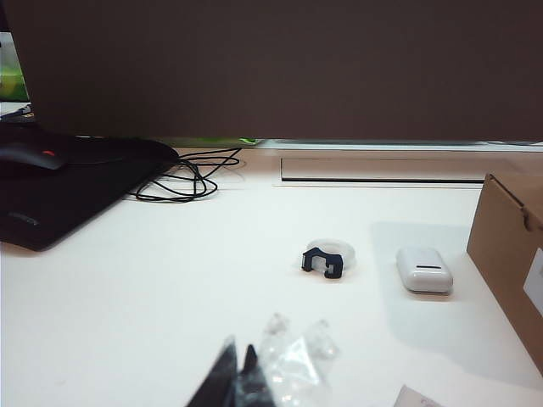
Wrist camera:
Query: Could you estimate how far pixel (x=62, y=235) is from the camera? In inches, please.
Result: Maybe 16.5 in.
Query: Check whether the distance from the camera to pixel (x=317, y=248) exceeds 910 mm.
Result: No.
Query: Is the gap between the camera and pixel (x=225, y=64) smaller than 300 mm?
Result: No.
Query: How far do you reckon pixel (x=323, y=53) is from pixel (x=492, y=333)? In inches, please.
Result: 18.2 in
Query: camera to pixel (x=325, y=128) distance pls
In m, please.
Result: Looks like 0.666 m.
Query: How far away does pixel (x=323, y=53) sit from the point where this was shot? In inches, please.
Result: About 23.8 in.
